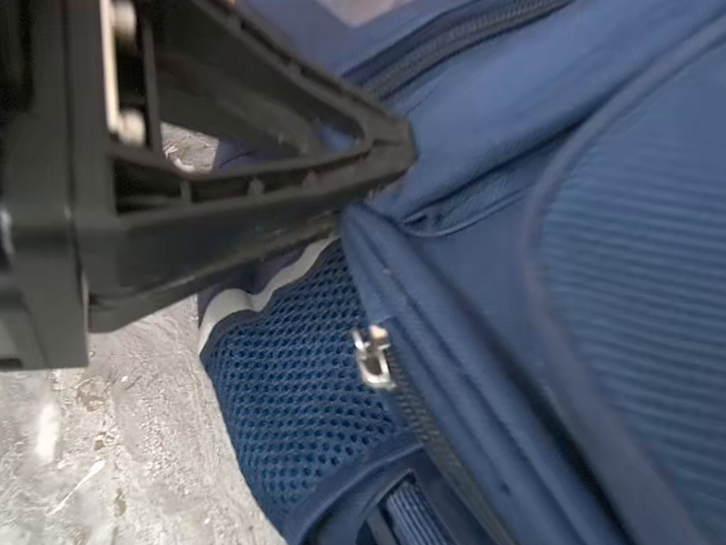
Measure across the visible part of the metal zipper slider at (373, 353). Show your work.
Real size ~ 1.3 cm
Endpoints: (369, 327), (380, 390)
Size in the image = sqrt((380 - 369)**2 + (390 - 327)**2) = 64 px
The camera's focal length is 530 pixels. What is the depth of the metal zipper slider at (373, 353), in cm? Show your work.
Distance = focal length * real size / size in the image = 530 * 1.3 / 64 = 10.8 cm
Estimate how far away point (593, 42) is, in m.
0.136
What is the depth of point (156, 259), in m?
0.093
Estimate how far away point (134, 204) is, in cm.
8.6
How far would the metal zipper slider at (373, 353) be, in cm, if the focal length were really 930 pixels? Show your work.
Distance = focal length * real size / size in the image = 930 * 1.3 / 64 = 18.9 cm
